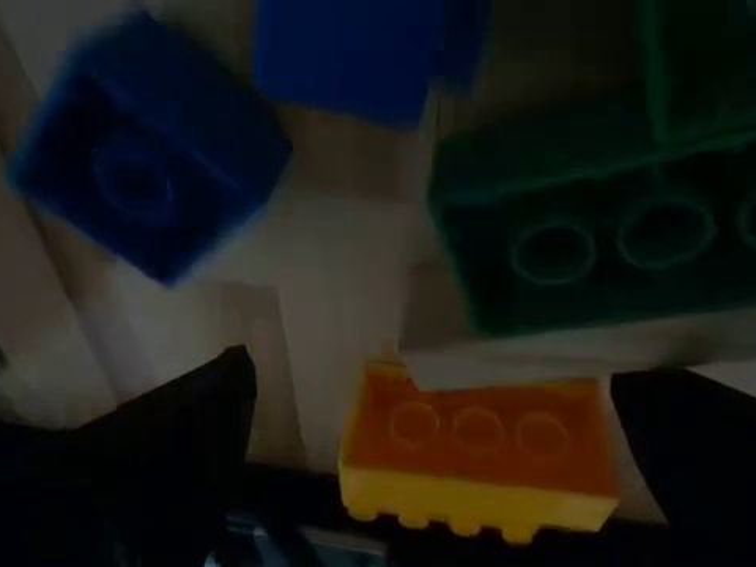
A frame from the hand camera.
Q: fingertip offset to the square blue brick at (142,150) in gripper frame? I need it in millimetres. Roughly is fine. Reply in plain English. Shift 49 millimetres to the left, 49 millimetres up and 16 millimetres back.
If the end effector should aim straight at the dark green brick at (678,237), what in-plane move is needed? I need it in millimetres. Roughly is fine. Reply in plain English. The move is 30 millimetres to the right and 38 millimetres up.
